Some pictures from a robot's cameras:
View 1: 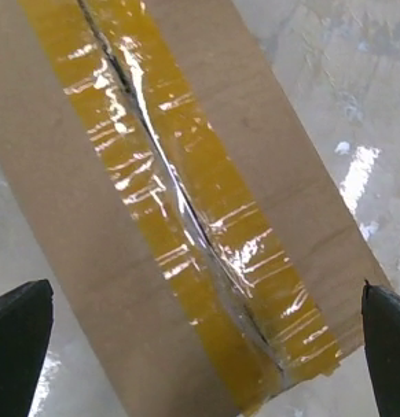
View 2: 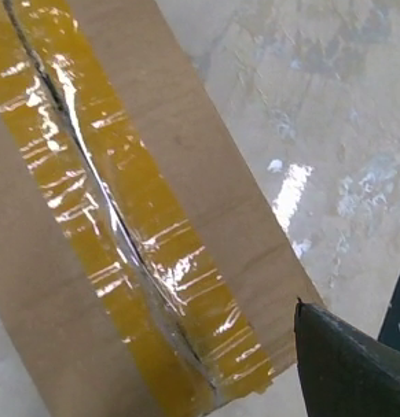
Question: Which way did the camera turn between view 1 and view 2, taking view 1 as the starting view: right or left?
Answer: right

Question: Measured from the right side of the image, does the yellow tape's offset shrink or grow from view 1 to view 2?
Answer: grow

